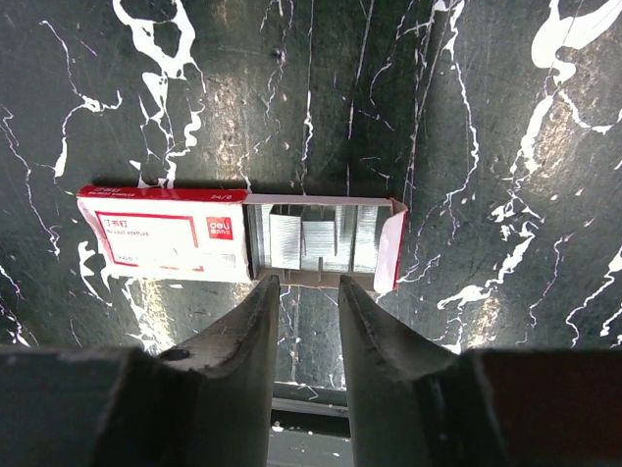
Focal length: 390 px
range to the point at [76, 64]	5 inches
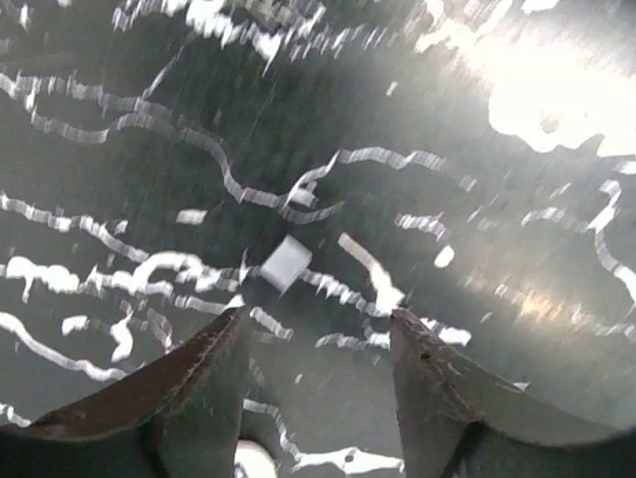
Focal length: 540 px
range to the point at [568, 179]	7 inches
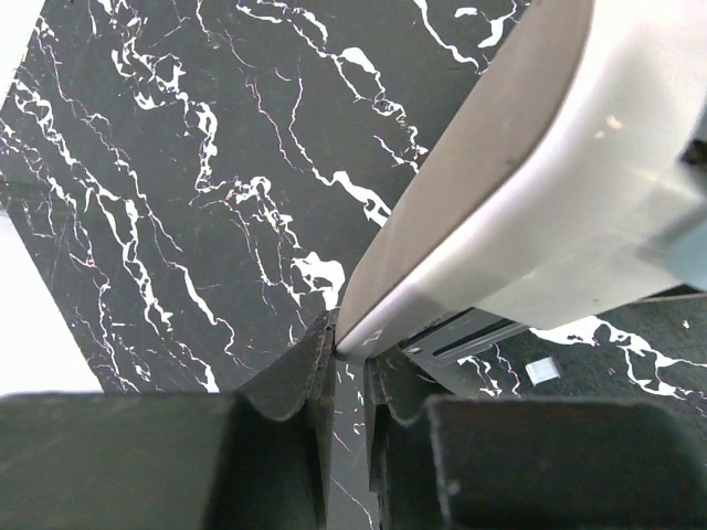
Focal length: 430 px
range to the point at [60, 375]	16 inches
